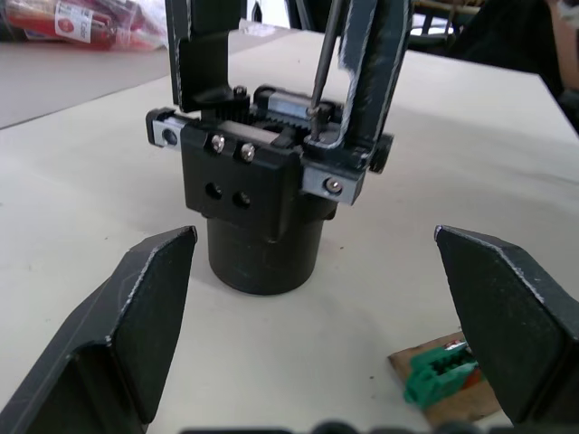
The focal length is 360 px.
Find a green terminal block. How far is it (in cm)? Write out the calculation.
Position in the image: (445, 370)
Opposite edges: (427, 352), (448, 395)
Apparent size = √((448 - 427)² + (395 - 352)²) = 48 px
Actual size ≈ 1.4 cm
Distance from the camera = focal length · actual size / apparent size = 360 · 1.4 / 48 = 10.5 cm
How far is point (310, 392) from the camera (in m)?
0.116
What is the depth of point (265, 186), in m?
0.102
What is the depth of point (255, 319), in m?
0.136
